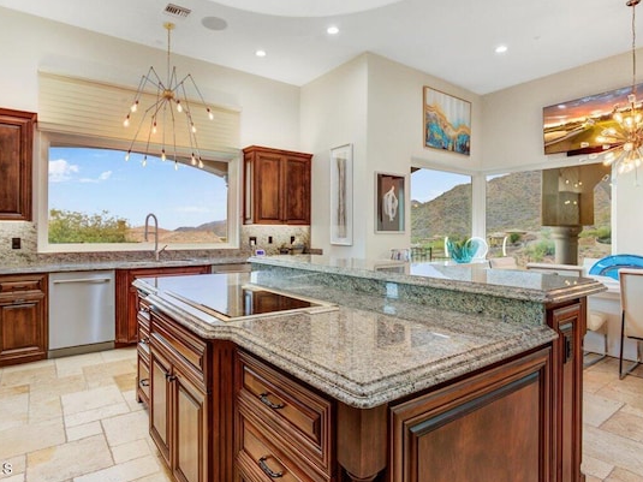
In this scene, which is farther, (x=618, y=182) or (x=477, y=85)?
(x=477, y=85)

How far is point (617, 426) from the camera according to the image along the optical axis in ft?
8.82

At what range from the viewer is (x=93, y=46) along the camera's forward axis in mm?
4298

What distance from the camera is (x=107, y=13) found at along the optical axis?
3936 millimetres

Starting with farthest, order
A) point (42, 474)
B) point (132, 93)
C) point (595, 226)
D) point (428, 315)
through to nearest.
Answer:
point (595, 226) > point (132, 93) > point (42, 474) > point (428, 315)

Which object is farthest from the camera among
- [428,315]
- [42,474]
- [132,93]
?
[132,93]

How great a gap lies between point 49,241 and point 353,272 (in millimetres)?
3847

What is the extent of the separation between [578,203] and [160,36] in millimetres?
6012

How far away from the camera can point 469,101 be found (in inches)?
249

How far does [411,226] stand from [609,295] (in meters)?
2.46

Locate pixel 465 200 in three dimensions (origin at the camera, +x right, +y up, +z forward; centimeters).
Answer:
(245, 70, 663)

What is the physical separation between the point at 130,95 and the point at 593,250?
6399 millimetres

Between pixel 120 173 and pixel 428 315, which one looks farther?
pixel 120 173

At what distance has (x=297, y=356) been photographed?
107cm

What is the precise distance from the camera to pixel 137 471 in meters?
2.09

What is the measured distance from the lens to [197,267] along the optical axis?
4560 millimetres

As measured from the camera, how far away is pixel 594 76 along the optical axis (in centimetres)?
530

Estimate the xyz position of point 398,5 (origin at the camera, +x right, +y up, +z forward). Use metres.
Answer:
(0.77, 2.38, 3.88)

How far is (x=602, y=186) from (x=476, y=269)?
15.2ft

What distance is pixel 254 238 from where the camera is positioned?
557 cm

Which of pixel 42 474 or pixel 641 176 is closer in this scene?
pixel 42 474

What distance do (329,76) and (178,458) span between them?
498 centimetres

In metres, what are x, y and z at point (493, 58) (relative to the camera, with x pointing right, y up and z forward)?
(2.28, 2.43, 5.15)
